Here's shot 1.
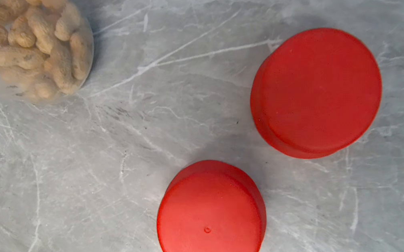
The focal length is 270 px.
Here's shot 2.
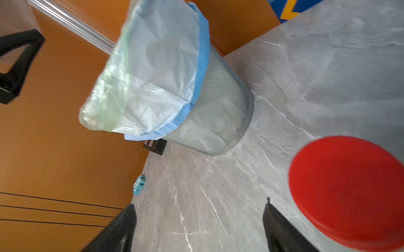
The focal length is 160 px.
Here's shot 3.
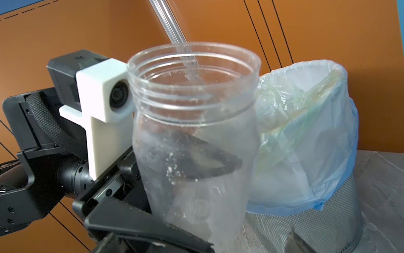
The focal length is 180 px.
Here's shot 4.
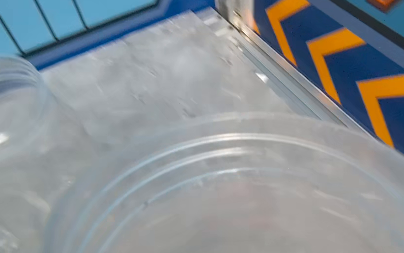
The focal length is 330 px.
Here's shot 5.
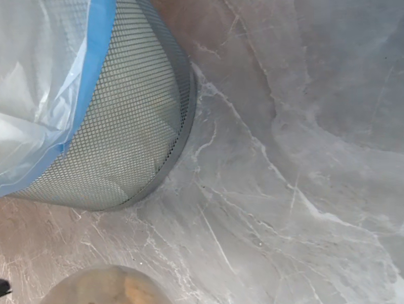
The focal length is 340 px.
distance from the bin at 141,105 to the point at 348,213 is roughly 170 mm
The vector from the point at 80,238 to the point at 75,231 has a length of 12 mm.
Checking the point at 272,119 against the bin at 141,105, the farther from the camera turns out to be the point at 272,119.
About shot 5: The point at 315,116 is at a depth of 326 mm.
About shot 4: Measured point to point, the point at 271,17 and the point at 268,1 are 20 mm apart.
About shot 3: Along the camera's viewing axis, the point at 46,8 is 581 mm out.
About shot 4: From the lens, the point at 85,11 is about 417 mm away.
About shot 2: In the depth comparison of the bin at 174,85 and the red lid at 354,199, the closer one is the red lid.
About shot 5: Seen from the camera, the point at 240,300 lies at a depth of 302 mm.
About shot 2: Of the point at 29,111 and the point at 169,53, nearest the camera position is the point at 169,53.
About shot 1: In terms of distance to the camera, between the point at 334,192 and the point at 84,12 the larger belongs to the point at 84,12.
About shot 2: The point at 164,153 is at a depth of 630 mm.
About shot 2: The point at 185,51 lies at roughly 232 mm from the camera.
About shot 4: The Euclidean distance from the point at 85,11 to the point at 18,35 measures 73 mm.
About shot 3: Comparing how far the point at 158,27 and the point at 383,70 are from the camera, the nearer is the point at 383,70.
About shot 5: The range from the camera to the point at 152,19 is 295 mm.
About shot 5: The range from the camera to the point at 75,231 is 387 mm.
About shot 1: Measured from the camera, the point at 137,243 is 192 mm away.
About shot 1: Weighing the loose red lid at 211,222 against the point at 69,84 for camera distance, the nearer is the loose red lid at 211,222.
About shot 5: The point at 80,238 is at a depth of 381 mm.
